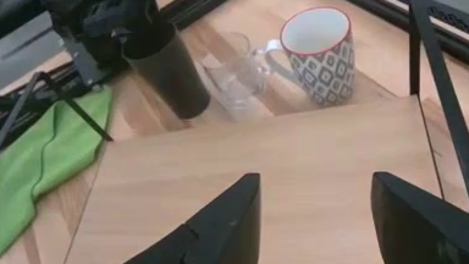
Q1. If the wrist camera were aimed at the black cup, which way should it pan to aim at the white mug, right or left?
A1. Right.

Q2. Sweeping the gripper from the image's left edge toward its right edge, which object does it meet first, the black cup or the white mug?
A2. The black cup.

